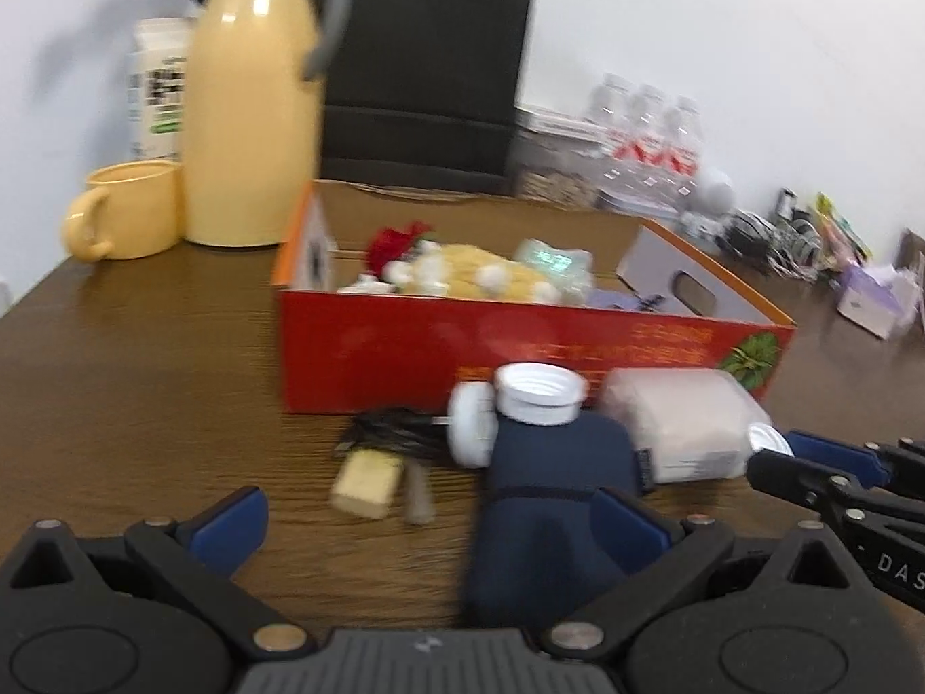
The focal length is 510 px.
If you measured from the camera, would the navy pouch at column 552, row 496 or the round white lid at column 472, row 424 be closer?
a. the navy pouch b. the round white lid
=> a
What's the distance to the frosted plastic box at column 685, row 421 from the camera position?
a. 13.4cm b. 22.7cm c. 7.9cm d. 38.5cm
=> b
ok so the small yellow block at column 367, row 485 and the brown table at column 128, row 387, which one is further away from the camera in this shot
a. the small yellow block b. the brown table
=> b
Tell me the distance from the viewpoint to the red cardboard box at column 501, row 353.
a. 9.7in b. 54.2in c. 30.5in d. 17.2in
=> a
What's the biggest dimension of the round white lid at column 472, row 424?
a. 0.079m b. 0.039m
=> b
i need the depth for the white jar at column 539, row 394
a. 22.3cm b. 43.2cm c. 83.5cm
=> a
